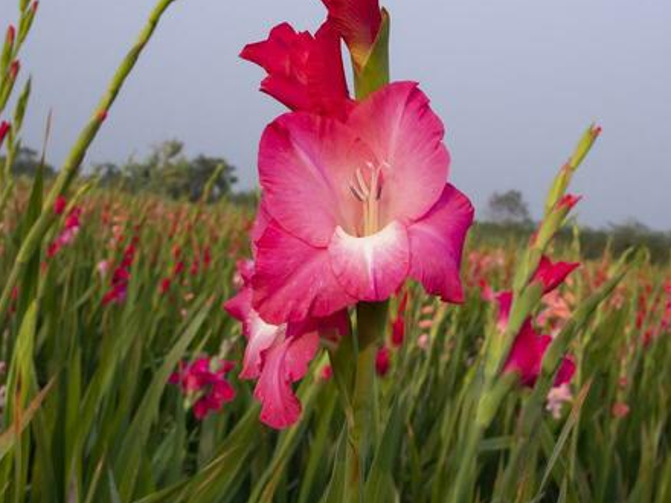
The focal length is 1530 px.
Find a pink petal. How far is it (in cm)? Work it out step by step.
Pixel: (404, 148)
Edges: (389, 86), (420, 215)
Span in the image = √((420 − 389)² + (215 − 86)²) = 133 px
True span ≈ 5.7 cm
Distance = focal length × true span ÷ span in the image = 1530 × 5.7 ÷ 133 = 65.6 cm
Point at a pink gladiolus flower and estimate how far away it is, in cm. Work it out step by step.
Pixel: (357, 206)
Edges: (266, 319), (430, 108)
Span in the image = √((430 − 266)² + (319 − 108)²) = 267 px
True span ≈ 11.4 cm
Distance = focal length × true span ÷ span in the image = 1530 × 11.4 ÷ 267 = 65.3 cm
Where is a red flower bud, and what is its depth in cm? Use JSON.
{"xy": [349, 2], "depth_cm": 62.9}
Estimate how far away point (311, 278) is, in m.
0.643
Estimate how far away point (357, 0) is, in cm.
63.0
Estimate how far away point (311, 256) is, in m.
0.650
